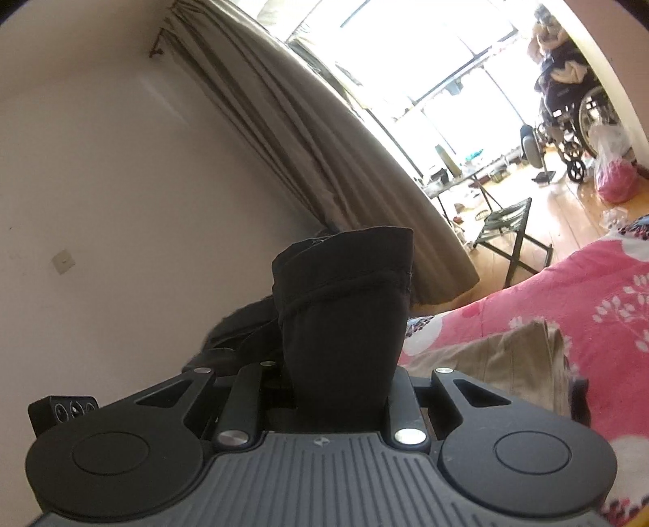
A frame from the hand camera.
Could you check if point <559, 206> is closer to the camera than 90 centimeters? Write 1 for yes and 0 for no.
0
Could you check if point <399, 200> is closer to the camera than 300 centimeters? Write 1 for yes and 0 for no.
1
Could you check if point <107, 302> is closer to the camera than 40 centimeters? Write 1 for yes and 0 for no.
0
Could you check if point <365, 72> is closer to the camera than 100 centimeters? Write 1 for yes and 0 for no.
0
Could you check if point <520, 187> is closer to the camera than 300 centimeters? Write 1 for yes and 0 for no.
1
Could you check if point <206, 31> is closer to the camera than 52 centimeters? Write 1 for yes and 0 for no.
0
